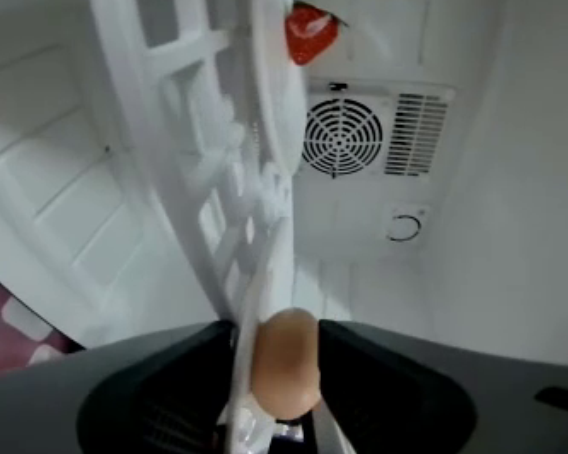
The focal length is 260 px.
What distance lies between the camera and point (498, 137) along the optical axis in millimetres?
163

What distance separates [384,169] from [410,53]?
0.110 meters

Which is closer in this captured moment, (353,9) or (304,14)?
(304,14)

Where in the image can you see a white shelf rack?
[168, 74]

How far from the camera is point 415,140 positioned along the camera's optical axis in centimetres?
21.5

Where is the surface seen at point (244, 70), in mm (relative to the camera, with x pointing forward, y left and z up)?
(78, 13, 54)

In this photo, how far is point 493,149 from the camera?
171 millimetres

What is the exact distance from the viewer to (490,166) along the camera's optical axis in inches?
7.01

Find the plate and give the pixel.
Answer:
(244, 441)

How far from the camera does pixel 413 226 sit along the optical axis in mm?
291

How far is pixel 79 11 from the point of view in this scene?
0.488 feet

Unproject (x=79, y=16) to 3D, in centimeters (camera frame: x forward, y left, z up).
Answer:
(15.2, 19.1, 19.0)

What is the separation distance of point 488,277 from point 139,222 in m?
0.382

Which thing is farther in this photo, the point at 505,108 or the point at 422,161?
the point at 422,161

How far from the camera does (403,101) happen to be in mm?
191

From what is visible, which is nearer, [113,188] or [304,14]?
[304,14]

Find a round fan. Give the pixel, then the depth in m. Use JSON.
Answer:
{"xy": [347, 135], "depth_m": 0.213}

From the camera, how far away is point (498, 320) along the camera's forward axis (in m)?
0.163

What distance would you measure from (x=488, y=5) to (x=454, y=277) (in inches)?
9.57

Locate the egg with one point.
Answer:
(285,364)

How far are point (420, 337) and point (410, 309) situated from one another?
33 mm
